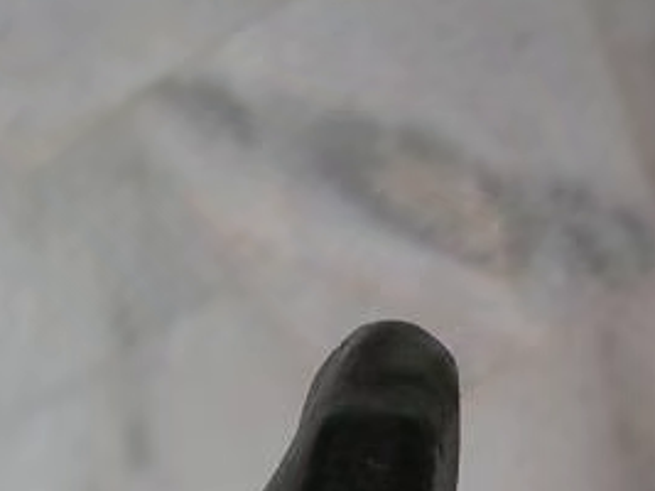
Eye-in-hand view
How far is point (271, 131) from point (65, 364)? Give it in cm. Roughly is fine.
21 cm

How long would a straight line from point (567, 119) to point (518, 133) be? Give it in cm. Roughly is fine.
3 cm

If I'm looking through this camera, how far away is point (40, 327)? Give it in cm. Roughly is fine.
72 cm

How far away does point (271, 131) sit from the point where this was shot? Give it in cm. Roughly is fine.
72 cm

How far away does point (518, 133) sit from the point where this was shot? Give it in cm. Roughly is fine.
68 cm

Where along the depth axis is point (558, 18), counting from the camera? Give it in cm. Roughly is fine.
69 cm

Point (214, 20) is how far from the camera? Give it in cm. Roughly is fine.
76 cm

